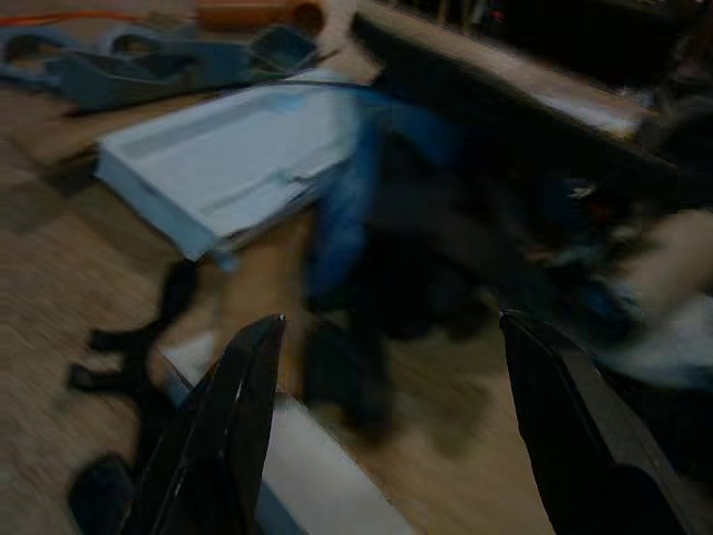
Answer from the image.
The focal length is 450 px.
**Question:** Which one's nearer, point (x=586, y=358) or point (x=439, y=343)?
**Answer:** point (x=586, y=358)

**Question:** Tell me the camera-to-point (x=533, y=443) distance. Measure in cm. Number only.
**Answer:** 8.6

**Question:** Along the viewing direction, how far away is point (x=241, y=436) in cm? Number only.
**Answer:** 7.4

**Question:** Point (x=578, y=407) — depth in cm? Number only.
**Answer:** 7.3

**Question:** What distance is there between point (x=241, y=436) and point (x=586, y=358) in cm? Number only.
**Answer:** 6.2

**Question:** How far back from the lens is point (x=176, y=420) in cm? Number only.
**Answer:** 7.2

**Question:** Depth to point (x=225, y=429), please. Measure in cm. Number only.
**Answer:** 6.8

